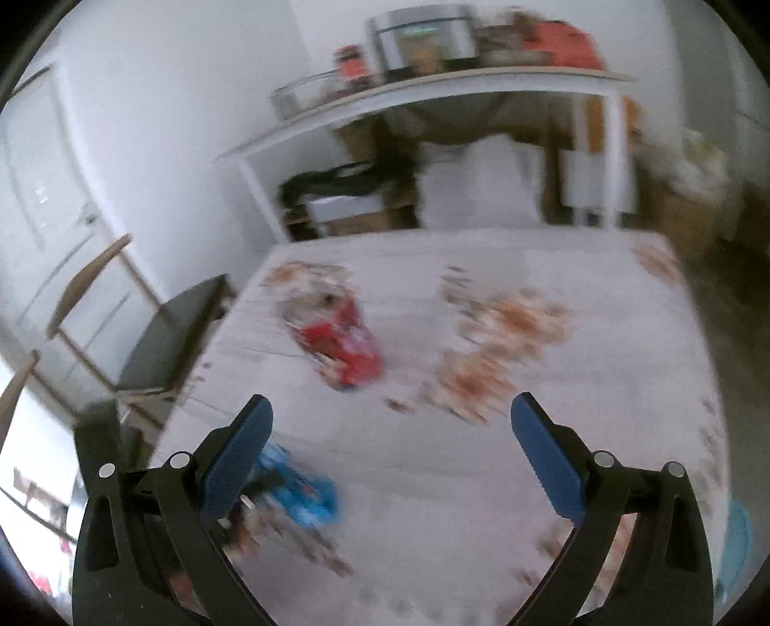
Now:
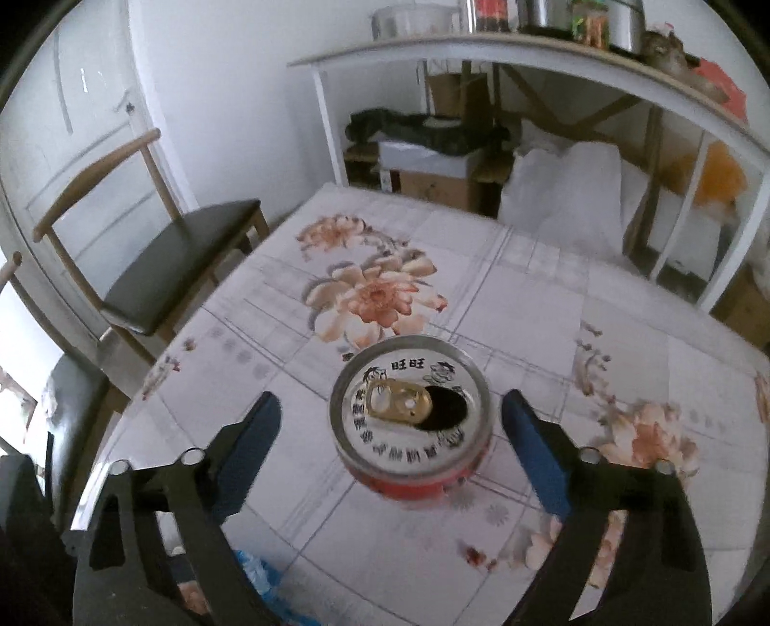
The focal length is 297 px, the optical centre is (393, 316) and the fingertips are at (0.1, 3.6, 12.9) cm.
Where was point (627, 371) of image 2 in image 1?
[485, 281]
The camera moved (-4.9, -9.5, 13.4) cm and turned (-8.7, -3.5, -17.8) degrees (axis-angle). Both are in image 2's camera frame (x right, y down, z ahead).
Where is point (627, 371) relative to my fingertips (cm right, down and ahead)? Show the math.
Match in image 1: (485, 281)
Lens distortion: too large to triangulate
Estimated depth ≈ 18.1 cm
Right of the camera ≈ 18.8 cm
Down from the camera ≈ 4.4 cm
From the fingertips = (right, down, depth) - fingertips = (18.8, 4.4, 18.1) - (0.1, 3.6, 12.9) = (18.7, 0.8, 5.2) cm
If I closed now, would that point be between the fingertips? no
